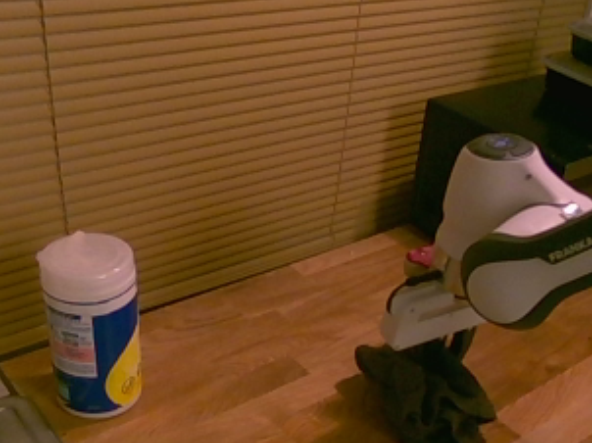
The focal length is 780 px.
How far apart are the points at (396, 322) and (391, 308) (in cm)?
1.8
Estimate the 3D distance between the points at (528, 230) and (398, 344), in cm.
23.4
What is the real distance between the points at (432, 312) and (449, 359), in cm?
13.1
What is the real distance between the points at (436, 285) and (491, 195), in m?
0.143
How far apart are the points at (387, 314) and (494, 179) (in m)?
0.212
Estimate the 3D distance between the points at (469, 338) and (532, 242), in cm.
30.3
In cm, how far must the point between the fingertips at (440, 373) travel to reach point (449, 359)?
2.7
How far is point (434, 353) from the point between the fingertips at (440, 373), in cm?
5.8
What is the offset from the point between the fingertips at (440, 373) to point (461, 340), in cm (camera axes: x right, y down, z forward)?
1.9, -4.7, -5.1
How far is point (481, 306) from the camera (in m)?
0.754
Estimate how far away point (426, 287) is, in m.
0.897
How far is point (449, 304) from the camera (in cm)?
91.9
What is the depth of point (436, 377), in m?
1.016
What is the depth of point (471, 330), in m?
0.982
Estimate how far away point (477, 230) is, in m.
0.828
